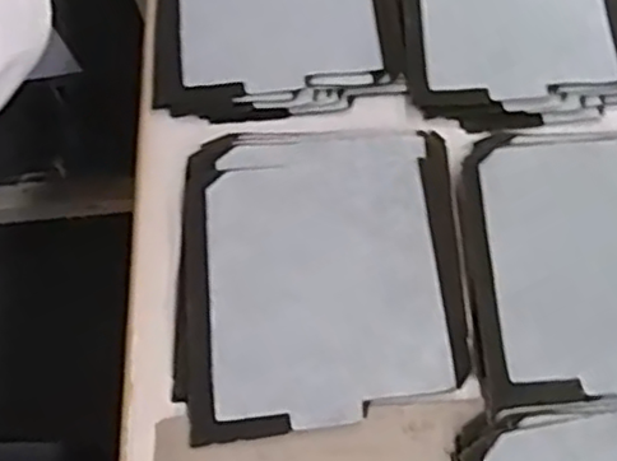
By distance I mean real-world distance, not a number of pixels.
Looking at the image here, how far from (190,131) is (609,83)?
0.23 m

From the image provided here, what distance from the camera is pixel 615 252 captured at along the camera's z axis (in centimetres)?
36.9

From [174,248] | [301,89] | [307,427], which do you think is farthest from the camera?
[301,89]

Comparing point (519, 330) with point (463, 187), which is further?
point (463, 187)

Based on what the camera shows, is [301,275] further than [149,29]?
No

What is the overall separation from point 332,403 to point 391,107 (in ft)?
0.55

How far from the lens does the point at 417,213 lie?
1.261 ft

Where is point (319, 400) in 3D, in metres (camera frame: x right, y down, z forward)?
(0.005, 0.076, 0.346)

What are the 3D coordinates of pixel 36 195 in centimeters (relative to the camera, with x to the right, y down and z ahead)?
(-36.4, -4.7, 110.7)

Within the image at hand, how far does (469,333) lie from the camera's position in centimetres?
35.7

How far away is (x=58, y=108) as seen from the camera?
110.6 centimetres

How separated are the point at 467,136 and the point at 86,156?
0.79 meters

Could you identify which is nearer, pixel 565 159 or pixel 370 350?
pixel 370 350

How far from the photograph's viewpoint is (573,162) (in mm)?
393

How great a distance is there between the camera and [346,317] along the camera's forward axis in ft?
1.18

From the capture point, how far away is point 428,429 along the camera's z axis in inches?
13.48

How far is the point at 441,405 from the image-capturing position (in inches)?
13.66

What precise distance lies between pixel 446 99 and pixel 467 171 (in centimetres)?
4.7

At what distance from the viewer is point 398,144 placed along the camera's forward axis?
40.4cm

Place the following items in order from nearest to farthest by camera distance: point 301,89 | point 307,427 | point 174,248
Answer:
point 307,427, point 174,248, point 301,89

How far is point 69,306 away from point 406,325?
3.285ft

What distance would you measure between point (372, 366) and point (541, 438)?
8.2 cm

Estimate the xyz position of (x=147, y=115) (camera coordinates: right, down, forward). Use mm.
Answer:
(-85, -62, 428)
